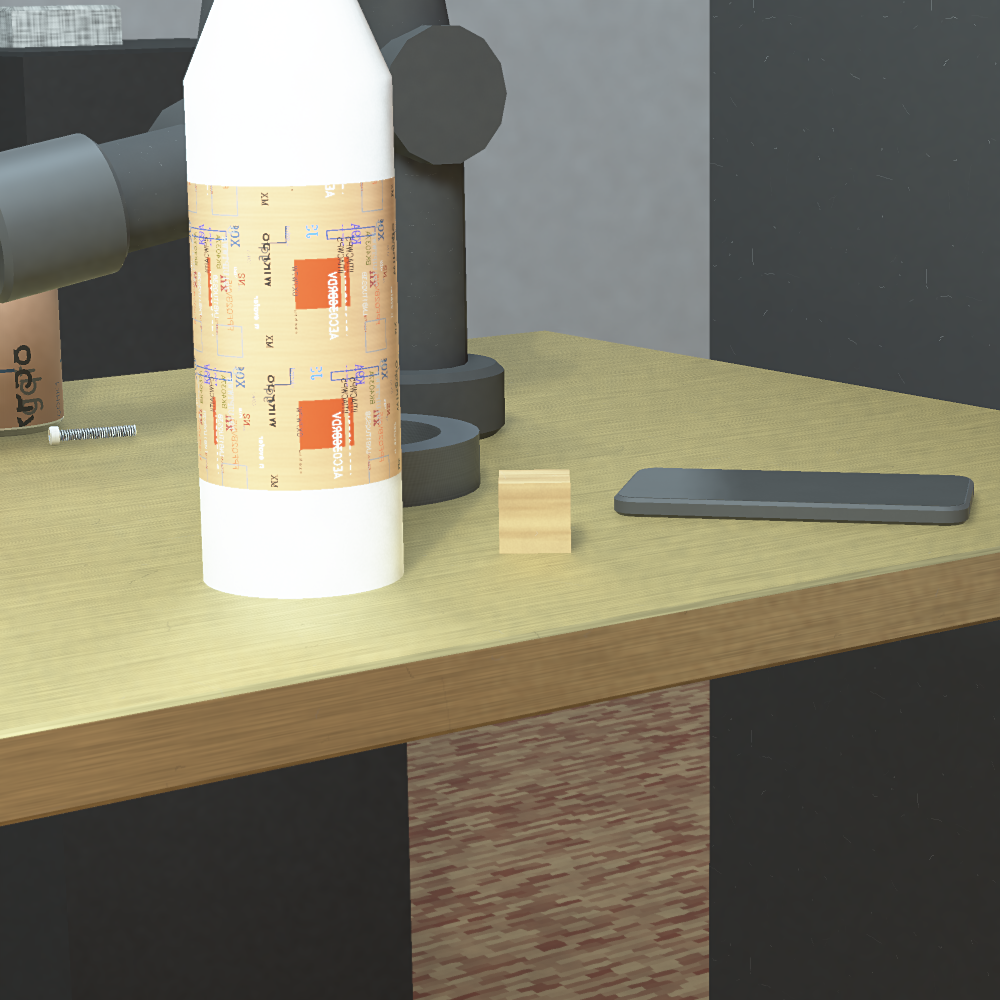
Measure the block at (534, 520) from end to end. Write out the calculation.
Physical size ≈ 3.3 cm
Edge pixels: (534, 470), (535, 552)
Size in pixels = √((535 − 534)² + (552 − 470)²) = 82 px
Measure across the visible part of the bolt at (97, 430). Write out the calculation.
Physical size ≈ 4.4 cm
Edge pixels: (48, 436), (135, 426)
Size in pixels = √((135 − 48)² + (436 − 426)²) = 88 px
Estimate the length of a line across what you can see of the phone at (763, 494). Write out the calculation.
Physical size ≈ 14.6 cm
Edge pixels: (620, 490), (971, 501)
Size in pixels = √((971 − 620)² + (501 − 490)²) = 351 px
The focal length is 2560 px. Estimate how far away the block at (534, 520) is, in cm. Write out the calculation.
Depth = focal length × physical size / size in pixels = 2560 × 3.3 / 82 = 103.0 cm
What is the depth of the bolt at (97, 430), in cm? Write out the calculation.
Depth = focal length × physical size / size in pixels = 2560 × 4.4 / 88 = 128.0 cm
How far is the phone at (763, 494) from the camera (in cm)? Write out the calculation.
Depth = focal length × physical size / size in pixels = 2560 × 14.6 / 351 = 106.5 cm
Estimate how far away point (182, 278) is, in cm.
241.5
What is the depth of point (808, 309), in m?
1.649
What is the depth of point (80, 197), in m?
1.136
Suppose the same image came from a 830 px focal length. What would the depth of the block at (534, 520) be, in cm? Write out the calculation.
Depth = focal length × physical size / size in pixels = 830 × 3.3 / 82 = 33.4 cm
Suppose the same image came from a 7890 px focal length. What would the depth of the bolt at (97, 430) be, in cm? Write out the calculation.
Depth = focal length × physical size / size in pixels = 7890 × 4.4 / 88 = 394.5 cm
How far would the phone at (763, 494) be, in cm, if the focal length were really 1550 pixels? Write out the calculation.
Depth = focal length × physical size / size in pixels = 1550 × 14.6 / 351 = 64.5 cm
